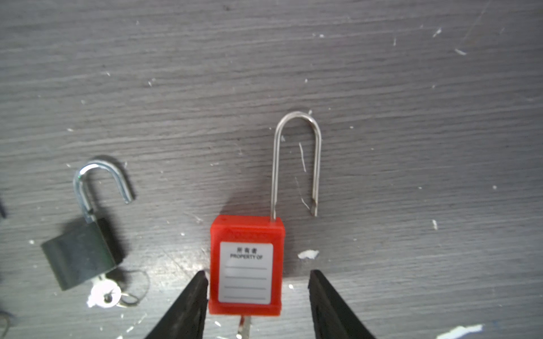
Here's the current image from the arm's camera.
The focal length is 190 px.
From this vantage point, how far off is point (85, 77)? Roughly is fine.
Answer: 10 centimetres
Distance of point (122, 286) relative to the red padlock at (246, 232)? Roughly is fine.
Answer: 9 centimetres
Looking at this photo, what's the depth of the red padlock at (246, 232)? Roughly is fine.
Answer: 10 centimetres
Can you tell how far point (249, 140) is from the camera? Roughly is fine.
Answer: 11 centimetres
What distance is point (77, 58) from the camera at? Roughly is fine.
Answer: 10 centimetres
I want to know how far point (234, 192) is from the camera. Roughly is fine.
Answer: 11 centimetres
